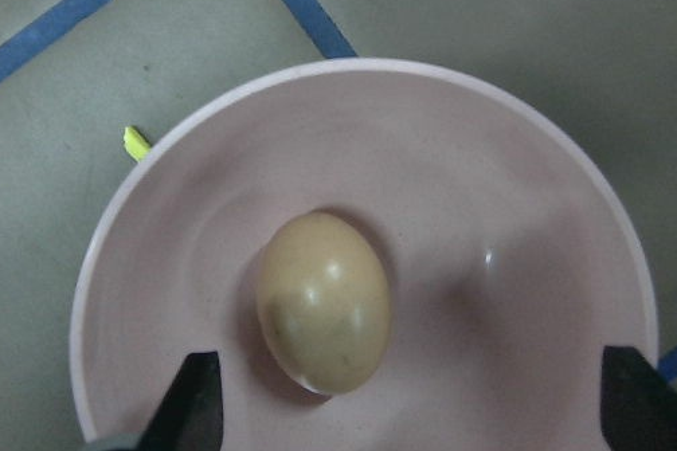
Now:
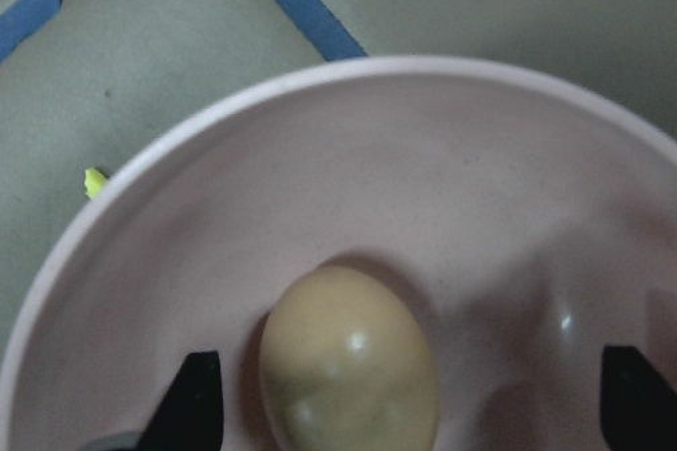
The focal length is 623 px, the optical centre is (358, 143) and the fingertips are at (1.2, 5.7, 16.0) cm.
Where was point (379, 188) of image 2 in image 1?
[357, 157]
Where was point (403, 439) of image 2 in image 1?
[362, 341]
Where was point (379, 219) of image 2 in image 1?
[355, 181]
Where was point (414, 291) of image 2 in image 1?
[379, 240]
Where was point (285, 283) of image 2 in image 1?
[279, 225]
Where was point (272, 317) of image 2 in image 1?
[268, 249]
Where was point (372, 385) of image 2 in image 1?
[341, 300]
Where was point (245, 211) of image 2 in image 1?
[254, 167]
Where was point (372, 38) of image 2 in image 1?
[360, 40]
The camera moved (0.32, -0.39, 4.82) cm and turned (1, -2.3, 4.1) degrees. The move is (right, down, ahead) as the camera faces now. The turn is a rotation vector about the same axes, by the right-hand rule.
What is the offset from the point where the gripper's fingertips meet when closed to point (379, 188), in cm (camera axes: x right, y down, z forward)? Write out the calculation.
In image 1: (357, 157)
Lens distortion: small
With the camera's turn undone = (357, 157) rotated by (-1, 2.3, -4.1) degrees = (383, 167)
Disparity in y = 167 − 188 = -21 px
Pixels from centre = 167 − 143 = 24 px
Depth = (focal length × move down − pixels from centre × move ahead) ÷ disparity = (623 × (-0.39) − 24 × 4.82) ÷ (-21) = (-242.97 − 115.68) ÷ (-21) = -358.65 ÷ (-21) = 17.1 cm
Right of the camera = (x − centre x) × depth ÷ focal length = (379 − 358) × 17.1 ÷ 623 = 0.6 cm
Down from the camera = (y − centre y) × depth ÷ focal length = (188 − 143) × 17.1 ÷ 623 = 1.2 cm
From the fingertips = (right, down, depth) − fingertips = (0.6, 1.2, 17.1) − (1.2, 5.7, 16.0) = (-0.6, -4.5, 1.1) cm
Between the fingers? no
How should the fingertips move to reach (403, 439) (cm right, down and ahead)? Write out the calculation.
In image 1: (362, 341)
Lens distortion: small
With the camera's turn undone = (362, 341) rotated by (-1, 2.3, -4.1) degrees = (402, 352)
Disparity in y = 352 − 439 = -87 px
Pixels from centre = 352 − 143 = 209 px
Depth = (focal length × move down − pixels from centre × move ahead) ÷ disparity = (623 × (-0.39) − 209 × 4.82) ÷ (-87) = (-242.97 − 1007.38) ÷ (-87) = -1250.35 ÷ (-87) = 14.4 cm
Right of the camera = (x − centre x) × depth ÷ focal length = (403 − 358) × 14.4 ÷ 623 = 1.0 cm
Down from the camera = (y − centre y) × depth ÷ focal length = (439 − 143) × 14.4 ÷ 623 = 6.8 cm
From the fingertips = (right, down, depth) − fingertips = (1.0, 6.8, 14.4) − (1.2, 5.7, 16.0) = (-0.2, 1.1, -1.6) cm
Between the fingers? yes
